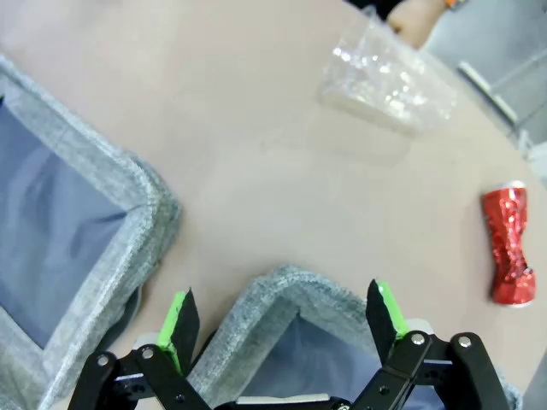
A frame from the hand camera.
The camera sees the spot at pixel column 56, row 249 at a depth of 21.9 cm.
From the spot at pixel column 56, row 249 to the spot at pixel column 79, row 338 it is 10.5 cm.
The distance between the lens and the spot at pixel column 314, row 155 is 26.7 cm.
The spot at pixel column 135, row 290 sits deeper in the scene than the spot at pixel column 79, row 338, by 6.7 cm.
The distance from the camera to the spot at pixel column 358, row 335 is 23.7 cm.
The distance of the spot at pixel column 443, row 288 from the spot at pixel column 314, row 155 is about 17.8 cm.
The distance between the lens and the spot at pixel column 364, row 153 is 27.4 cm.
